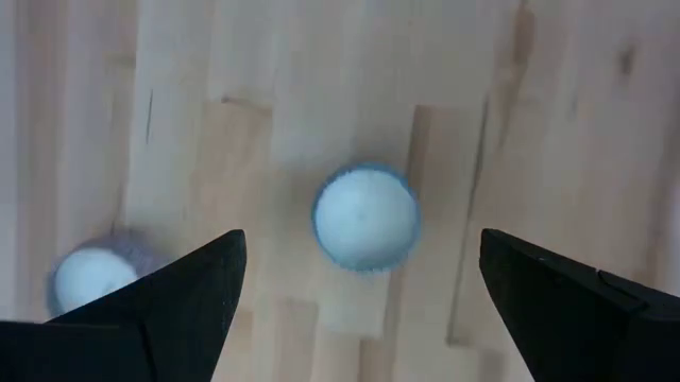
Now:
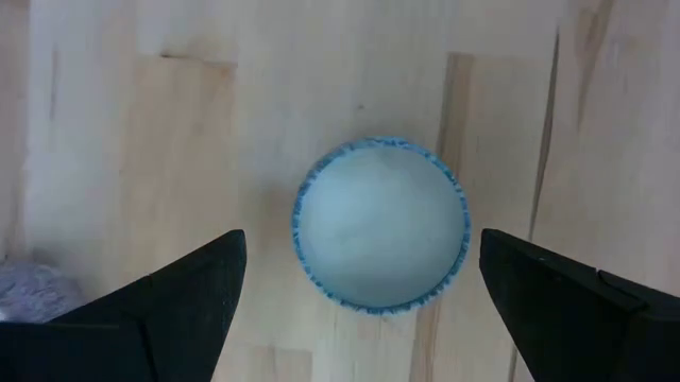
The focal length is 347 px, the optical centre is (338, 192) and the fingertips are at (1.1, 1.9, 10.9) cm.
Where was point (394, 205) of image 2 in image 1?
[376, 203]
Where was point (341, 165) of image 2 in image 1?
[344, 181]
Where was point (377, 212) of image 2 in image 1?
[366, 208]
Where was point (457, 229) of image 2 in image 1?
[413, 217]
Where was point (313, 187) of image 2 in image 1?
[326, 193]
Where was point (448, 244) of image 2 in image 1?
[407, 227]
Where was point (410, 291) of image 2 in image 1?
[384, 255]
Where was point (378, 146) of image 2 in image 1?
[367, 171]
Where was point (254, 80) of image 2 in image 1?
[285, 118]
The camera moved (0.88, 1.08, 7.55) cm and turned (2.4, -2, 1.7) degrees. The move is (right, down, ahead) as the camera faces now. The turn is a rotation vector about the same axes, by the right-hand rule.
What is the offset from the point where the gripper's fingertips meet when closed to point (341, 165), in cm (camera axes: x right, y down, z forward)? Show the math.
In image 1: (344, 181)
Lens distortion: small
Without the rotation = (344, 181) rotated by (-2.4, 2, -1.7) degrees = (356, 195)
Shift in y = 195 − 165 = 30 px
Pixels from centre = 195 − 192 = 3 px
Depth = (focal length × move down − pixels from centre × move ahead) / shift = (347 × 1.08 − 3 × 7.55) / 30 = (374.76 − 22.65) / 30 = 352.11 / 30 = 11.7 cm
Right of the camera = (x − centre x) × depth / focal length = (341 − 338) × 11.7 / 347 = 0.1 cm
Down from the camera = (y − centre y) × depth / focal length = (165 − 192) × 11.7 / 347 = -0.9 cm
Offset = (right, down, depth) − fingertips = (0.1, -0.9, 11.7) − (1.1, 1.9, 10.9) = (-1.0, -2.8, 0.8) cm
Is that point where the fingertips would close? no
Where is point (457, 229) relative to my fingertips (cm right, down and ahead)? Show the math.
In image 1: (413, 217)
Lens distortion: small
Without the rotation = (413, 217) rotated by (-2.4, 2, -1.7) degrees = (427, 229)
Shift in x = 427 − 457 = -30 px
Pixels from centre = 427 − 338 = 89 px
Depth = (focal length × move right − pixels from centre × move ahead) / shift = (347 × 0.88 − 89 × 7.55) / (-30) = (305.36 − 671.95) / (-30) = -366.59 / (-30) = 12.2 cm
Right of the camera = (x − centre x) × depth / focal length = (457 − 338) × 12.2 / 347 = 4.2 cm
Down from the camera = (y − centre y) × depth / focal length = (229 − 192) × 12.2 / 347 = 1.3 cm
Offset = (right, down, depth) − fingertips = (4.2, 1.3, 12.2) − (1.1, 1.9, 10.9) = (3.1, -0.6, 1.3) cm
Is that point where the fingertips would close? maybe
